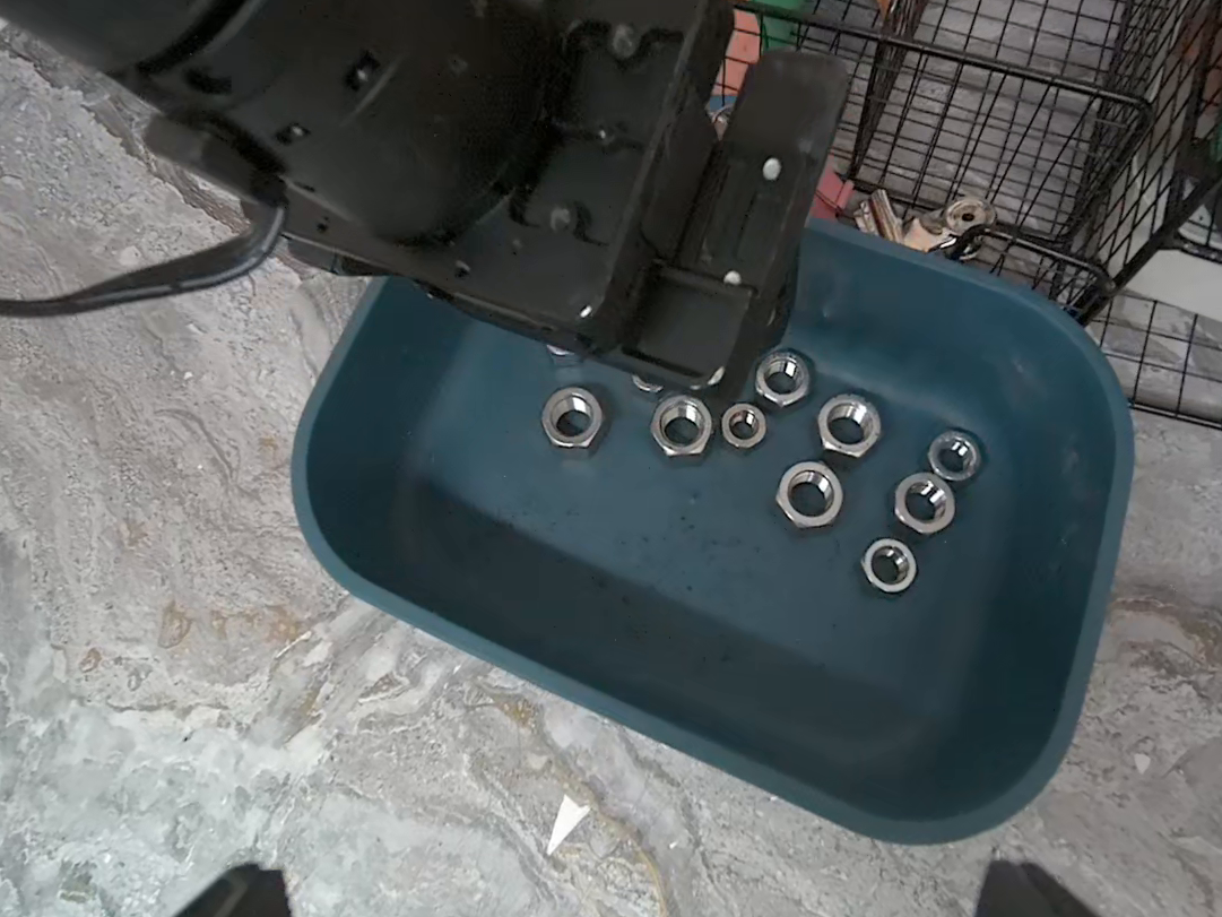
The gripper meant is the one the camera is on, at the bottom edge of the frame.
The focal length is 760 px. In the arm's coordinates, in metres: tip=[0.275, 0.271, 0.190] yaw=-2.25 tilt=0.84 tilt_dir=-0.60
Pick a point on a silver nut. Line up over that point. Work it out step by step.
Silver nut: pixel (807, 496)
Where the gripper would land: (688, 830)
Error right in the image ≈ 0.047 m
Error up in the image ≈ 0.112 m
Image right, in the arm's axes = (cos(yaw), sin(yaw)) = (cos(-2.25), sin(-2.25)) = (-0.628, -0.778)
Image up, in the arm's axes = (-sin(yaw), cos(yaw)) = (0.778, -0.628)
Move = error right · image right + error up · image up = 0.047 · (-0.628, -0.778) + 0.112 · (0.778, -0.628) = (0.058, -0.107) m
New position = tip + move = (0.275, 0.271) + (0.058, -0.107) = (0.333, 0.164) m
Length of the move = √(0.058² + (-0.107)²) = 0.122 m
Lined up to begin with (within 0.02 m)? 0.122 ≥ 0.02, so no
